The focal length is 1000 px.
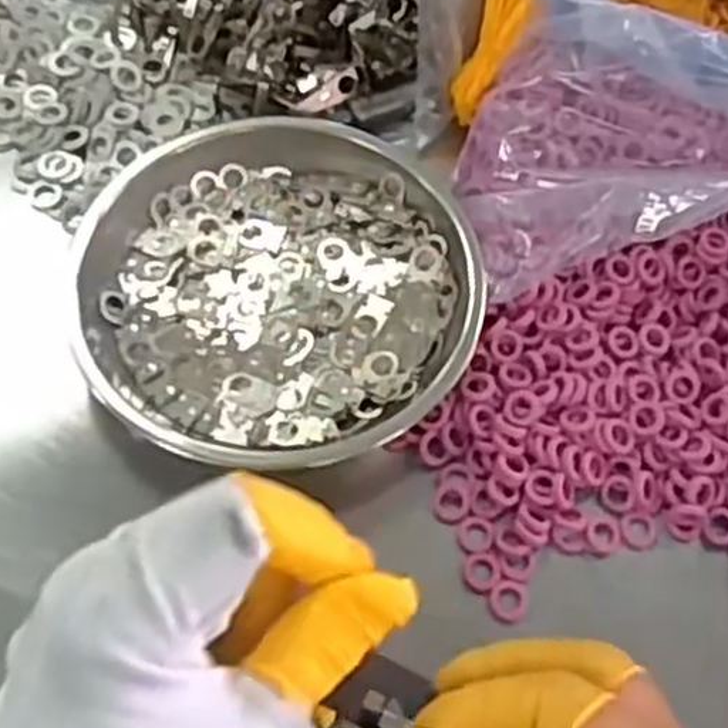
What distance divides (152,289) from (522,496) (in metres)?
0.159

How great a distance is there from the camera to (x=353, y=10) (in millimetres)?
427

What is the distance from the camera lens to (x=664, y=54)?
1.204 feet

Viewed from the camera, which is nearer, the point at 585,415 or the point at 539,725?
the point at 539,725

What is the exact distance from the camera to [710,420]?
0.360 metres

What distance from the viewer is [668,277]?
1.281 ft

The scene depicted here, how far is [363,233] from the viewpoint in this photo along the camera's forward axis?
398 millimetres

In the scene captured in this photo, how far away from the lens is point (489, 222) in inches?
15.10

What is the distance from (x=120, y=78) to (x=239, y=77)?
5.0 centimetres

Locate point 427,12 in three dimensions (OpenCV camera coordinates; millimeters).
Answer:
(26, -148, 408)

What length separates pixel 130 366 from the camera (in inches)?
14.58

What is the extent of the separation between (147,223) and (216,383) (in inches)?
2.95

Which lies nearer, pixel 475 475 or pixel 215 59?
pixel 475 475

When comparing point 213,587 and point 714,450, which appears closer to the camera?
point 213,587

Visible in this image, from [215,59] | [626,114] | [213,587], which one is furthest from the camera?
[215,59]

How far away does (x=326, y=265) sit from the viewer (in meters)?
0.393

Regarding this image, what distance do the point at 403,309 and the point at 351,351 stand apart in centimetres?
2.6

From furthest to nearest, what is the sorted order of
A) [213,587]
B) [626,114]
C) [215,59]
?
1. [215,59]
2. [626,114]
3. [213,587]

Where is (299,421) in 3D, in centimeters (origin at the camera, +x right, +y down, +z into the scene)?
(-2.2, 2.0, 36.3)

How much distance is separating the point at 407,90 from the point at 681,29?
120 mm

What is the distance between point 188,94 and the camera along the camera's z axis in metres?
0.438

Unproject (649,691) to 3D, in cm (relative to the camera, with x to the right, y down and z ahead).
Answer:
(7.9, 9.0, 27.7)

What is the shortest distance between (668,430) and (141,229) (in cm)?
21.6
